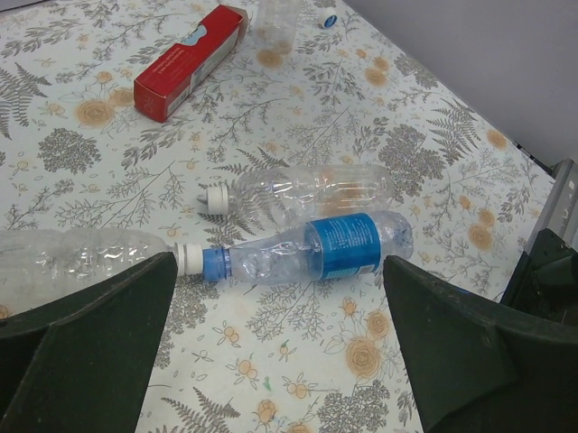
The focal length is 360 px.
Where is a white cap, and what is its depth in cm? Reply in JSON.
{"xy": [218, 194], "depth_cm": 37.1}
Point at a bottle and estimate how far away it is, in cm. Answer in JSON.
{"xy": [348, 245], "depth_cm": 35.3}
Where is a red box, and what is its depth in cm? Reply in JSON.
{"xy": [169, 80], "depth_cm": 40.3}
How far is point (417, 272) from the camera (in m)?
0.12
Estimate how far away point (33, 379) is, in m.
0.07
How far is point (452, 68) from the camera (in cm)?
65.2
